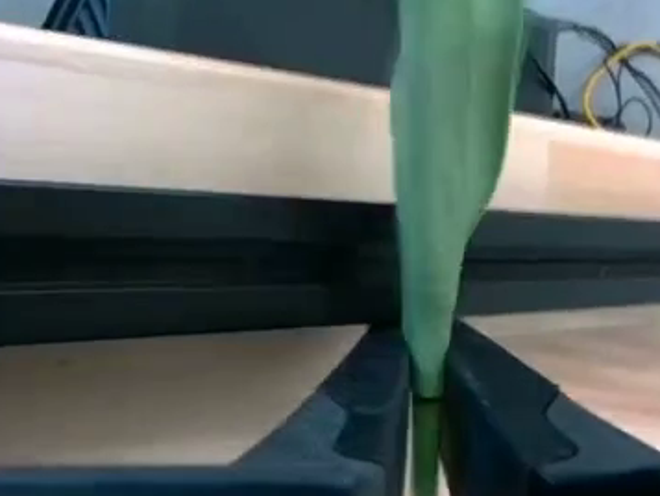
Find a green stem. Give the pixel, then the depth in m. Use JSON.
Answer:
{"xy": [450, 100], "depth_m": 0.082}

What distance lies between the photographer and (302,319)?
0.331 feet

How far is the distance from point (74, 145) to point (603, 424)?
0.255 ft

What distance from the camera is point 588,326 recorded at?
5.64 inches

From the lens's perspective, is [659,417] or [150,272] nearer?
[150,272]

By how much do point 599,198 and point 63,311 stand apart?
0.388 feet

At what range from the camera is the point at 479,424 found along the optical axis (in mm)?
73

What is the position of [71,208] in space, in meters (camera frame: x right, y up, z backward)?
(-0.034, 0.005, -0.081)

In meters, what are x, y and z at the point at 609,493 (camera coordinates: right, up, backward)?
(0.021, -0.018, -0.043)

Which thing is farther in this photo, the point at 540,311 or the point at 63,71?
the point at 540,311

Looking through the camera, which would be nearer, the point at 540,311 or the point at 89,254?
the point at 89,254

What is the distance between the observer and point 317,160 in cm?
10.4

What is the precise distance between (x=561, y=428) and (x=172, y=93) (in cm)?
7.1

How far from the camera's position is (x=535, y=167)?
0.130m

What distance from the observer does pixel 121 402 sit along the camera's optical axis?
0.093 metres

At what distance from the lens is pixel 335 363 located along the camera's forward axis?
11.0 cm

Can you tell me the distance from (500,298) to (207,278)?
0.057 meters

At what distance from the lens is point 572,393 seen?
143mm
